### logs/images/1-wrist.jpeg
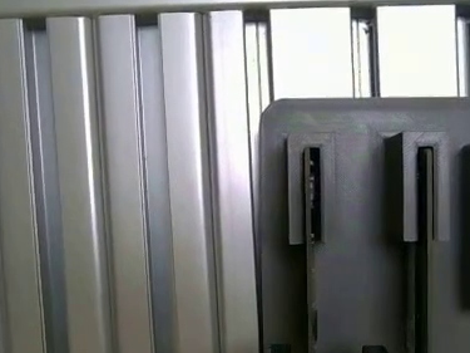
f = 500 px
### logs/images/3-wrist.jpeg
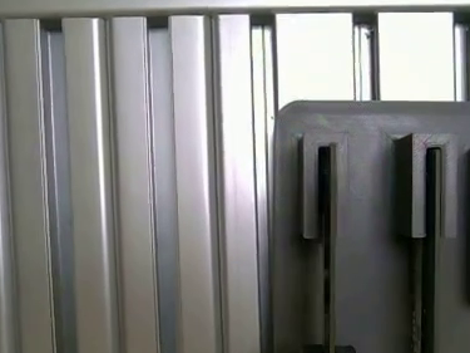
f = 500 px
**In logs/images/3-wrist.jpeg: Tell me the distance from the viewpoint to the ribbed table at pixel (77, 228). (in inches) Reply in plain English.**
That's 7.7 in.

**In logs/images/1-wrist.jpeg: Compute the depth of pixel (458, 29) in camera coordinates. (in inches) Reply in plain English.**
Its depth is about 7.4 in.

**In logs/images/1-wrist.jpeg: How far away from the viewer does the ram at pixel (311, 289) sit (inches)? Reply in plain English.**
Approximately 6.2 in.

